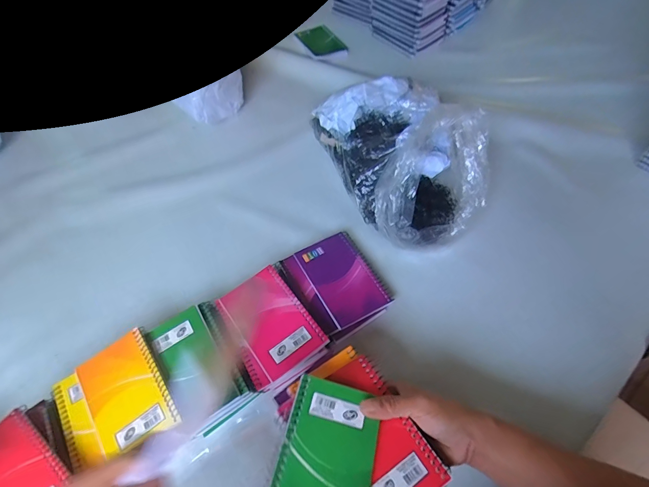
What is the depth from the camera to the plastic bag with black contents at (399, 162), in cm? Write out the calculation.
Opposite edges: (311, 128), (488, 129)
True size across the line of sight ≈ 26.5 cm
Apparent size = √((488 − 311)² + (129 − 128)²) = 177 px
Focal length ≈ 370 px
Distance from the camera = focal length × true size ÷ apparent size = 370 × 26.5 ÷ 177 = 55.4 cm
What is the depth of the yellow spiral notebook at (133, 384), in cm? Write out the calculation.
Opposite edges: (105, 348), (142, 439)
True size across the line of sight ≈ 11.0 cm
Apparent size = √((142 − 105)² + (439 − 348)²) = 98 px
Distance from the camera = focal length × true size ÷ apparent size = 370 × 11.0 ÷ 98 = 41.5 cm
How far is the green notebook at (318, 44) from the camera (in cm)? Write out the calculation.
Opposite edges: (294, 33), (348, 50)
True size across the line of sight ≈ 12.7 cm
Apparent size = √((348 − 294)² + (50 − 33)²) = 57 px
Distance from the camera = focal length × true size ÷ apparent size = 370 × 12.7 ÷ 57 = 82.4 cm
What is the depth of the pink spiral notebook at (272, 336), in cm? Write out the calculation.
Opposite edges: (238, 286), (297, 374)
True size across the line of sight ≈ 13.3 cm
Apparent size = √((297 − 238)² + (374 − 286)²) = 106 px
Distance from the camera = focal length × true size ÷ apparent size = 370 × 13.3 ÷ 106 = 46.4 cm
